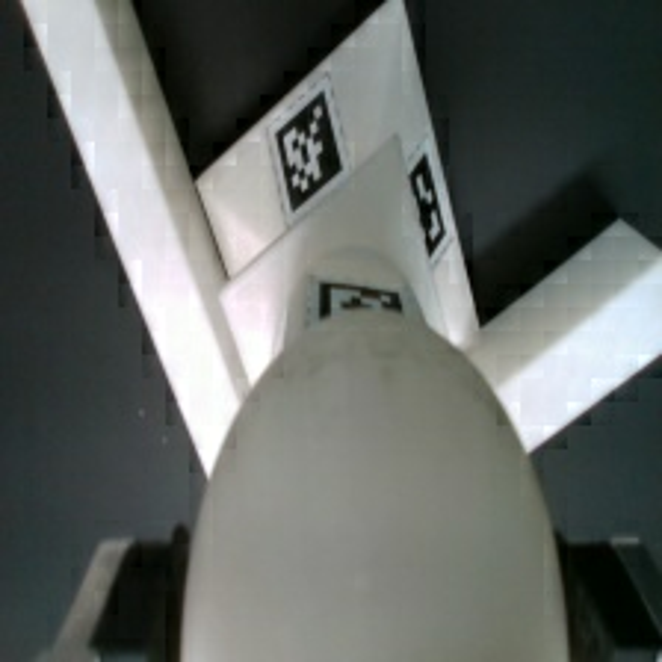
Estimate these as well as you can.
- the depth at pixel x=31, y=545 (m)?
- 0.220 m
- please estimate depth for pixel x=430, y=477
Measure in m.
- 0.067 m
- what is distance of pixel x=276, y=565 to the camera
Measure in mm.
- 63 mm
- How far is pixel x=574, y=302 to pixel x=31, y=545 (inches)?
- 9.7 in
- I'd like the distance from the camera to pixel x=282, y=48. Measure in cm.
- 17.7 cm
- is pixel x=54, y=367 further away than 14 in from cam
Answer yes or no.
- no
